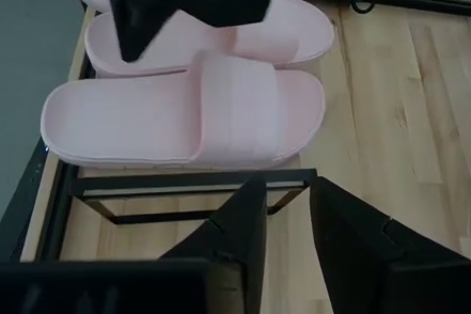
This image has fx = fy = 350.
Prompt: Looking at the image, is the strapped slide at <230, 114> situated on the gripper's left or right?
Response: For the strapped slide at <230, 114>, it's left.

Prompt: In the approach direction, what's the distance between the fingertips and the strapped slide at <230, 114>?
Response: About 6.9 in along the axis.

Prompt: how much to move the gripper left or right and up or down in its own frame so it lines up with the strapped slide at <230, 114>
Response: Shift 1.3 in left and 1.0 in down.

